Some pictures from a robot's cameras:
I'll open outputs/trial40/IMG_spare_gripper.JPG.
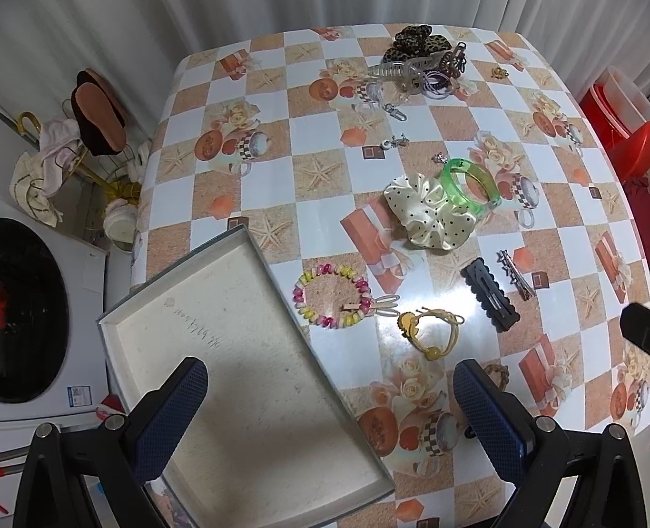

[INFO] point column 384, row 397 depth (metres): 0.224
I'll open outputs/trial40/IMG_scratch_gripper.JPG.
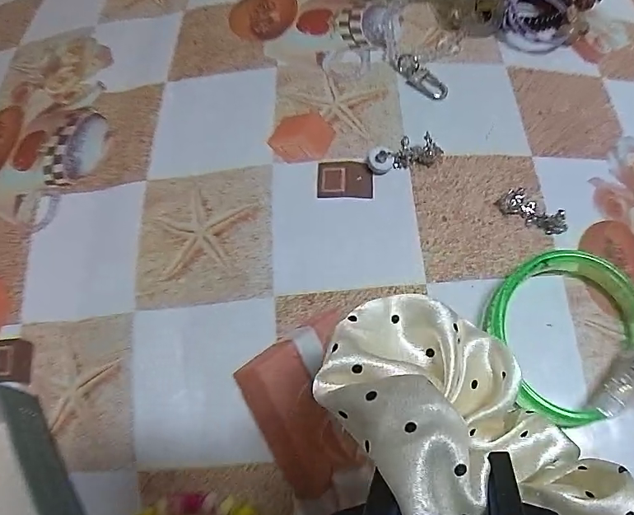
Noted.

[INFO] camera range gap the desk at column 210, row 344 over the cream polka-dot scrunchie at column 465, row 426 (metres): 0.099
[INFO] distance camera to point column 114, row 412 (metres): 0.193
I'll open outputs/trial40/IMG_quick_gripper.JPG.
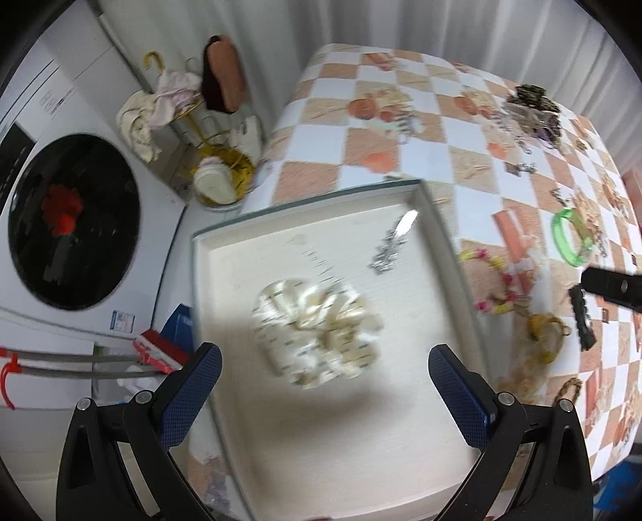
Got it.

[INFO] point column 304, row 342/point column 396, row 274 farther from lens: point column 396, row 274
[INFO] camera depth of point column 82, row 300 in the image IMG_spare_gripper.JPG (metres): 0.796
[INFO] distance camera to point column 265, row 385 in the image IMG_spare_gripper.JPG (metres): 0.232
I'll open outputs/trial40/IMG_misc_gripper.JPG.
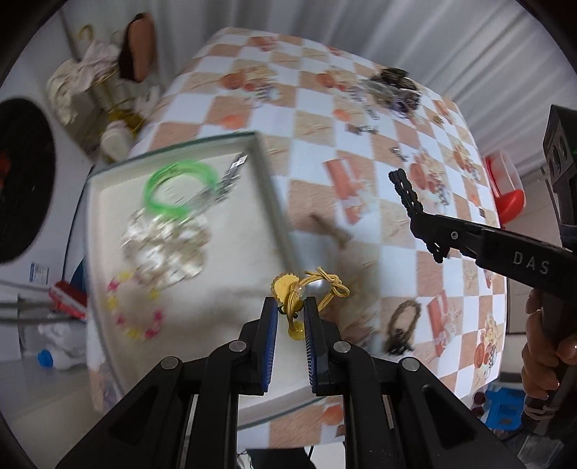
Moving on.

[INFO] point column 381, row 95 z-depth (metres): 0.347
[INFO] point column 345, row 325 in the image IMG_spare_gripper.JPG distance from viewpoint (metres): 0.243
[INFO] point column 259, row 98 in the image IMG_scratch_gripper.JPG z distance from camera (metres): 0.255
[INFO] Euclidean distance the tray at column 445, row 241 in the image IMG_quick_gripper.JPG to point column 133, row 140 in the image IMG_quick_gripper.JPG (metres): 0.825
